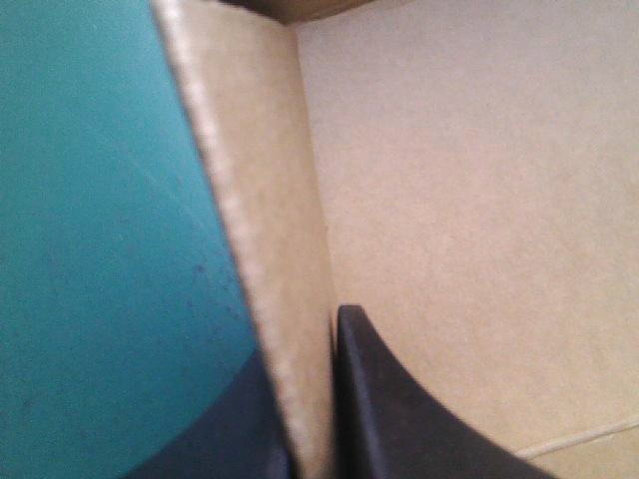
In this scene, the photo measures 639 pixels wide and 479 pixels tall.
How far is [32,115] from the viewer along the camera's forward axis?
0.921 feet

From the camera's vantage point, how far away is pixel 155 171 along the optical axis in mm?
273

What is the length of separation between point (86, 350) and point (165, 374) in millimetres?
43

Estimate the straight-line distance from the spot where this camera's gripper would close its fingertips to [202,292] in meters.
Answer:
0.153

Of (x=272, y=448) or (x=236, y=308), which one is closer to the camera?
(x=272, y=448)

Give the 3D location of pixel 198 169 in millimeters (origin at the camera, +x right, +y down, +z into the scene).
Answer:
(-65, -25, 272)

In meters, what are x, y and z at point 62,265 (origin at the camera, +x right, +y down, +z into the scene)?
(-0.135, 0.027, 0.265)

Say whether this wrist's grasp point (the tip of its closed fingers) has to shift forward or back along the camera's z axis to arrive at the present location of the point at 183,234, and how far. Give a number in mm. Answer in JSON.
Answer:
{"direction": "forward", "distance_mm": 146}

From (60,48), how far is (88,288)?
0.140 m

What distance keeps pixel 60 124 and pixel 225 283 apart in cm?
13.1

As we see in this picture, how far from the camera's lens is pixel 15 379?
25.7 cm

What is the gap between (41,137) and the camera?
278mm

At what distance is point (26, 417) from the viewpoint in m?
0.253

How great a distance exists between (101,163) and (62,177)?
0.073 ft

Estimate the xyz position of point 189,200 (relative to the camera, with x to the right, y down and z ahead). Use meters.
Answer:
(-0.069, -0.008, 0.269)

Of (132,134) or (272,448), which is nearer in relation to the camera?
(272,448)

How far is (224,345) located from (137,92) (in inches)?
5.89

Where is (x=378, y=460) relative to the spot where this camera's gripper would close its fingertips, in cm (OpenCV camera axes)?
(0.6, -0.2, -5.9)

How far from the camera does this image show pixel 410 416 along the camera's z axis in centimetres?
7.2

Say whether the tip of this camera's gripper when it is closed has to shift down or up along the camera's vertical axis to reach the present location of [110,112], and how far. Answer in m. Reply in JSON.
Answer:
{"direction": "up", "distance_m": 0.089}

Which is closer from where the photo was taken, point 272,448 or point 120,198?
point 272,448

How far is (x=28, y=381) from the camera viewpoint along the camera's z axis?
0.256 m

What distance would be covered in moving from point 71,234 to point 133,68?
0.099m

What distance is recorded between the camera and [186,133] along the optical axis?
0.276m

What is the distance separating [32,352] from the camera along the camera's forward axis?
0.848ft
